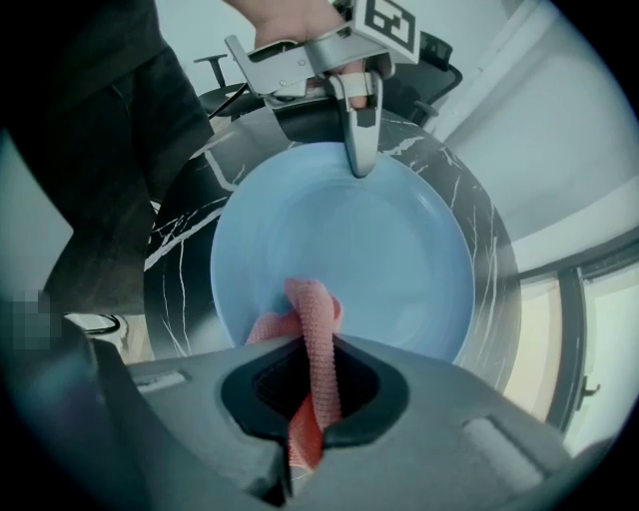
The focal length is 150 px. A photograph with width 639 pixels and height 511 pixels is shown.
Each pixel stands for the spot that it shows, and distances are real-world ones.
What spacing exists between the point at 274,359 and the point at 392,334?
4.58 inches

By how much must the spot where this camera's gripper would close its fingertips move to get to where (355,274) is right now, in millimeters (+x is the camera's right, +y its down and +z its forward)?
(41, -34, 31)

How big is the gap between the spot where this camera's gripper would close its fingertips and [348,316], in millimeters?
37

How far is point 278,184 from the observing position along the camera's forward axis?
12.8cm

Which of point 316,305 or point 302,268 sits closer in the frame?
point 316,305

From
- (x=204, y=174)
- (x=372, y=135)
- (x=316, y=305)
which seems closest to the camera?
(x=316, y=305)

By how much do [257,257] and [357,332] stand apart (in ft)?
0.354

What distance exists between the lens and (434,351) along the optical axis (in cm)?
11.7

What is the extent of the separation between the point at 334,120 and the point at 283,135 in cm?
9.3

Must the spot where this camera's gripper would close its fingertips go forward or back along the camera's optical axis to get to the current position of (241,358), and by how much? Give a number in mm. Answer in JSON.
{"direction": "back", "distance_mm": 48}

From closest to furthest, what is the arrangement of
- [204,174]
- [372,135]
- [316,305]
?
[316,305] < [372,135] < [204,174]

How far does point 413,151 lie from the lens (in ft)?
0.813

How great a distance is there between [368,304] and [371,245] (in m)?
0.060

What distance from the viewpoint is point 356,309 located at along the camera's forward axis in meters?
0.128

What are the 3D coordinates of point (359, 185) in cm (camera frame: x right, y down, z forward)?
(4.8, -8.4, 16.8)

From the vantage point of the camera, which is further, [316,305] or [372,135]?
[372,135]

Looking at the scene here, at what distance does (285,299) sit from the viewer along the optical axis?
4.76 inches

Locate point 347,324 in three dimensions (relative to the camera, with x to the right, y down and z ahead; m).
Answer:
(0.025, 0.061, 0.123)

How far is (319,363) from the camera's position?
71mm

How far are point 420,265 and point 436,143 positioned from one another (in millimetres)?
443

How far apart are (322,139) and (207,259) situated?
0.576ft

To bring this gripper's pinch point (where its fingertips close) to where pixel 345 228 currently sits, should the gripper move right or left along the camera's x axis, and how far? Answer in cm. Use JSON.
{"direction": "right", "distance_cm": 3.4}

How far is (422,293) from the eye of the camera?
145 millimetres

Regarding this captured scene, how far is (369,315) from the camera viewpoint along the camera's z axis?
5.06 inches

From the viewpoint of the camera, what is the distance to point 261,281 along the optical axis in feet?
0.380

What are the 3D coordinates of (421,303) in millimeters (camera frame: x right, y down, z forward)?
(111, 53, 141)

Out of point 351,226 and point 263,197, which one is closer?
point 263,197
